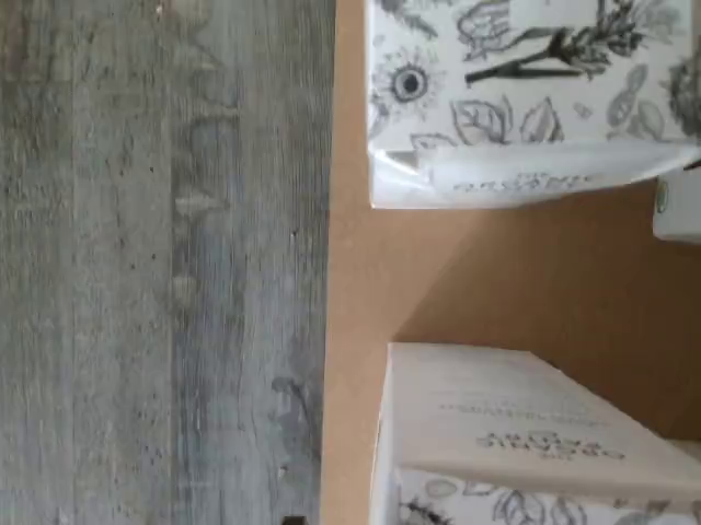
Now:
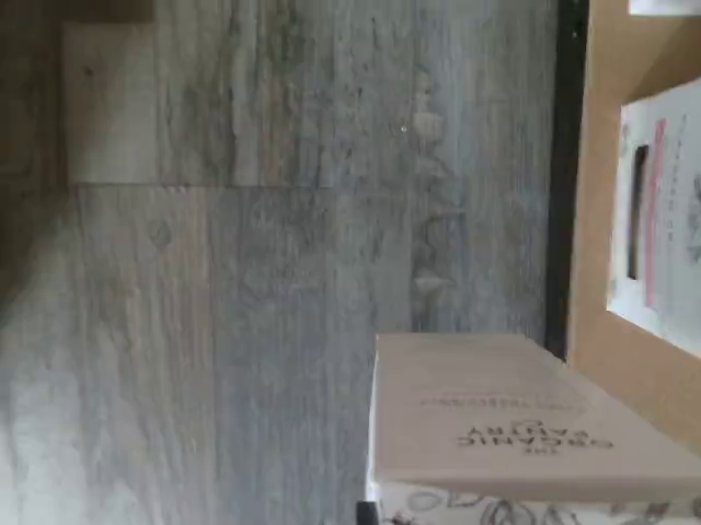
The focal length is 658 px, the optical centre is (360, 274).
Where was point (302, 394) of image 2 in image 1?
[30, 346]
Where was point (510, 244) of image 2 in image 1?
[296, 155]
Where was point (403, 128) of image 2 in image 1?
[159, 7]
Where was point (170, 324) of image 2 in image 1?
out of view
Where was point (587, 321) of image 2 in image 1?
[350, 219]
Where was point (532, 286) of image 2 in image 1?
[324, 208]
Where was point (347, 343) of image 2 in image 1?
[89, 280]
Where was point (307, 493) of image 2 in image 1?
[36, 480]
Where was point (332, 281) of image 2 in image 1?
[69, 199]
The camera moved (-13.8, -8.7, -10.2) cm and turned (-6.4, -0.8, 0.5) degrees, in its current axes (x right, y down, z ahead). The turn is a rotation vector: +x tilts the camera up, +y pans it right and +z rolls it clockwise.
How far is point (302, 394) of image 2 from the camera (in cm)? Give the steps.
In image 1: (30, 346)
Lens distortion: small
Corrected for the turn = (30, 346) rotated by (6.4, 0.8, -0.5) degrees = (44, 275)
Parallax in x = 44 - 302 = -258 px
Pixels from centre = 44 - 360 = -316 px
Depth = (focal length × move right - pixels from centre × move ahead) / parallax = (658 × (-13.8) - (-316) × (-10.2)) / (-258) = (-9080.4 - 3223.2) / (-258) = -12303.6 / (-258) = 47.7 cm
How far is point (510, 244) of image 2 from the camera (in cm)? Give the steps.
In image 1: (296, 155)
Lens distortion: small
Corrected for the turn = (296, 155) rotated by (6.4, 0.8, -0.5) degrees = (302, 78)
Parallax in x = 302 - 510 = -208 px
Pixels from centre = 302 - 360 = -58 px
Depth = (focal length × move right - pixels from centre × move ahead) / parallax = (658 × (-13.8) - (-58) × (-10.2)) / (-208) = (-9080.4 - 591.6) / (-208) = -9672 / (-208) = 46.5 cm
